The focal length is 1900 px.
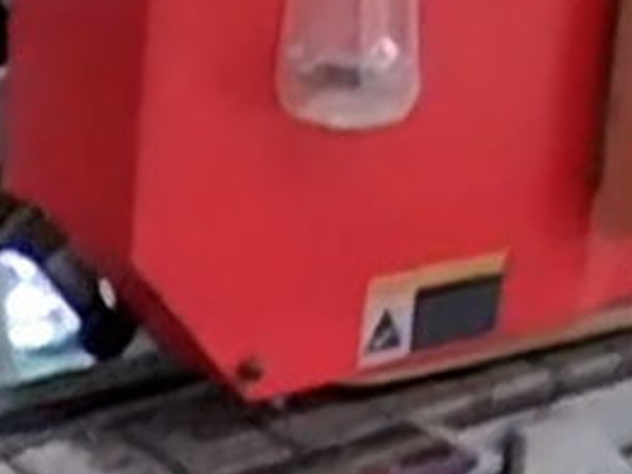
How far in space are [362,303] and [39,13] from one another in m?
0.211

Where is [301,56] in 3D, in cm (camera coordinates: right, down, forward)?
(-0.7, -8.0, 85.2)

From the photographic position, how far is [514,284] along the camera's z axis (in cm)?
101.1

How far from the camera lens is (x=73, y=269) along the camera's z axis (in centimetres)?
95.5

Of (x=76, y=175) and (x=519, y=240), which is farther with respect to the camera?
(x=519, y=240)

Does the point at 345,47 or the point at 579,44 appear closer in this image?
the point at 345,47

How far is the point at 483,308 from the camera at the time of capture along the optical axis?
998mm

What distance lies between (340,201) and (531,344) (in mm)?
176

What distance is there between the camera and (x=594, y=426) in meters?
1.076

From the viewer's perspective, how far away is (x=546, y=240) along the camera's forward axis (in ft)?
3.306

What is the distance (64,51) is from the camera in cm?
87.6

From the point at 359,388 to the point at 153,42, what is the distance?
226 millimetres

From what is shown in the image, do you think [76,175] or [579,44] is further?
[579,44]

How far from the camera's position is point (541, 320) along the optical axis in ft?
3.375

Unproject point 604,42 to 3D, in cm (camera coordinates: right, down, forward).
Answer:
(15.1, -10.2, 98.9)

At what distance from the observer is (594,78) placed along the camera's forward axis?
99.7cm

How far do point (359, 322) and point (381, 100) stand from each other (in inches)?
5.90

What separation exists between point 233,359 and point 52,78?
15.6 centimetres

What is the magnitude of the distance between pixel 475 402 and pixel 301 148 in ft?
0.664

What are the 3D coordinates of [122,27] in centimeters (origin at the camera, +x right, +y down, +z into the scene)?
(-8.5, -9.2, 84.5)

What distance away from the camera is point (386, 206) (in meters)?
0.931
